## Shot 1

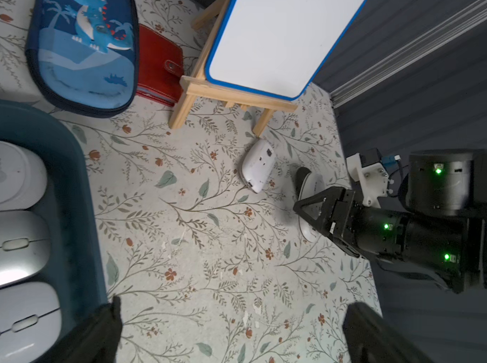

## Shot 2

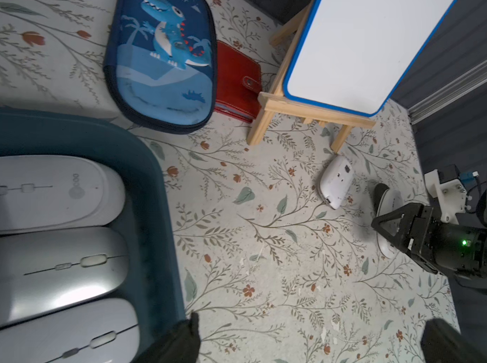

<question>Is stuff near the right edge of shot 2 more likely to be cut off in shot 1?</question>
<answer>no</answer>
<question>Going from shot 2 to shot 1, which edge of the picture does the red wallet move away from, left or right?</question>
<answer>right</answer>
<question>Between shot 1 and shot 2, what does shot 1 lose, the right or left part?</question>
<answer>left</answer>
